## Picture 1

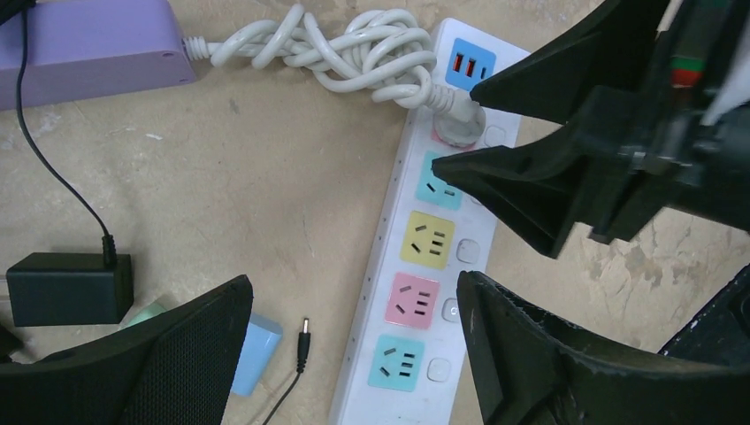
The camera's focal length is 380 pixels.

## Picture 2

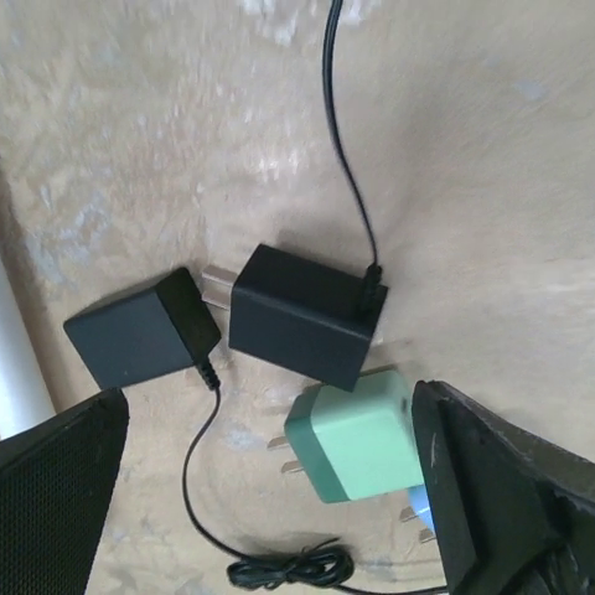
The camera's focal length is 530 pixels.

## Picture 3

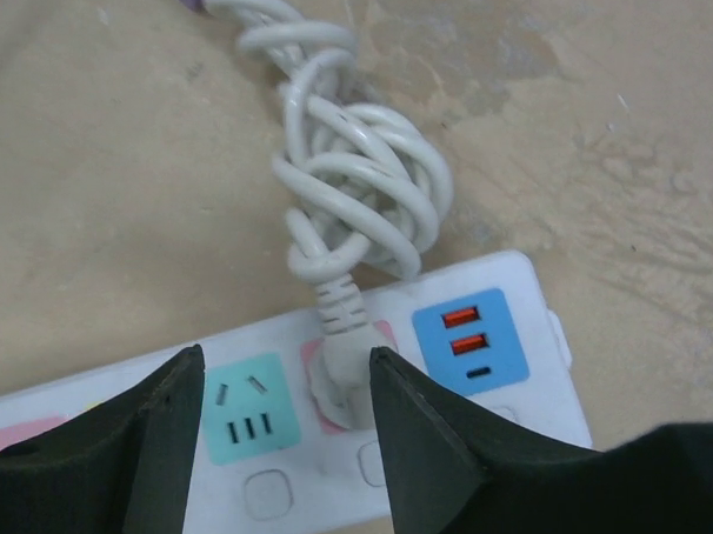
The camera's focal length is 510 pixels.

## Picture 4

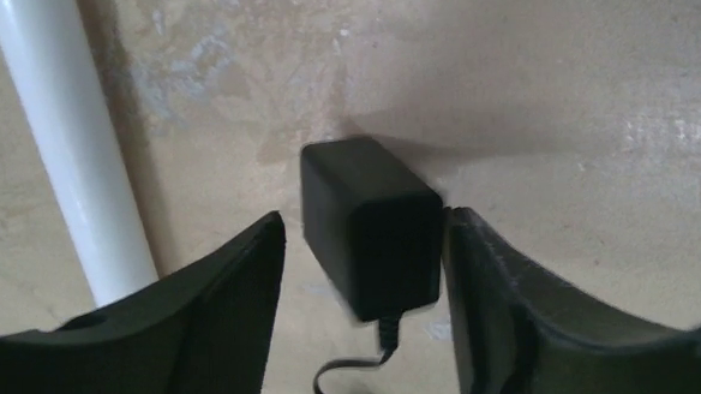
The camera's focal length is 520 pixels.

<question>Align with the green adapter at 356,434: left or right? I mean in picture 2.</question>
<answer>right</answer>
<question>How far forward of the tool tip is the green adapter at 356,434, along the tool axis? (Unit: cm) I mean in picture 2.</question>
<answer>1.2 cm</answer>
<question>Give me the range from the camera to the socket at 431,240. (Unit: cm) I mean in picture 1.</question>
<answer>25.8 cm</answer>
